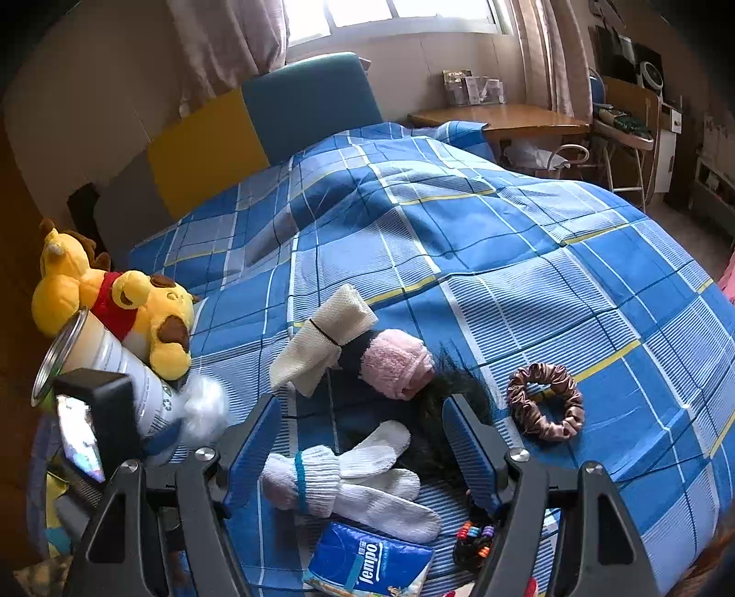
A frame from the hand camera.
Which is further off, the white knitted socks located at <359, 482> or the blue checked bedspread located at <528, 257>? The blue checked bedspread is further away.
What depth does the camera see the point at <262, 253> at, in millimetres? Somewhere near 500 mm.
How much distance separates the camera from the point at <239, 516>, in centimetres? Roughly 18.5 cm.
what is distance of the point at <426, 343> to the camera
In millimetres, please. Somewhere near 254 mm.
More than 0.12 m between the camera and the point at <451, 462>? Yes.
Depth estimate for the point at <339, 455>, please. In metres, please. The camera is 0.208 m from the point at <339, 455>.
